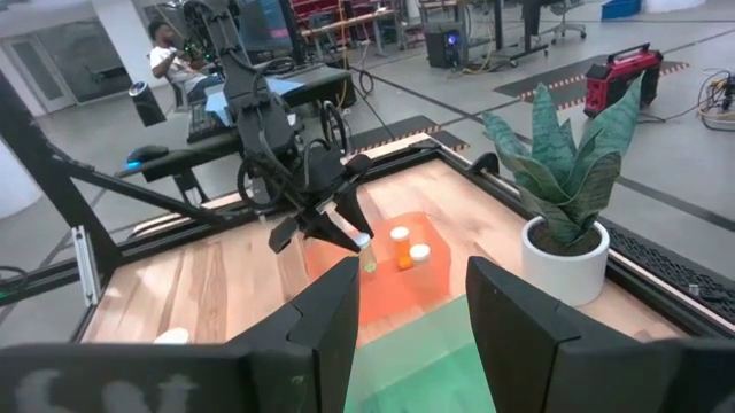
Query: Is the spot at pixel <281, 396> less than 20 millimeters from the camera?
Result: No
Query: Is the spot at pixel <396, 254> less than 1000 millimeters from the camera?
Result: Yes
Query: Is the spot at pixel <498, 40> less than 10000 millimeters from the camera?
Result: Yes
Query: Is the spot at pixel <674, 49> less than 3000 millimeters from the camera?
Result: No
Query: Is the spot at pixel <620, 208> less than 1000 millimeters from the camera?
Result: No
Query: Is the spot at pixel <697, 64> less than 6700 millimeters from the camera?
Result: Yes
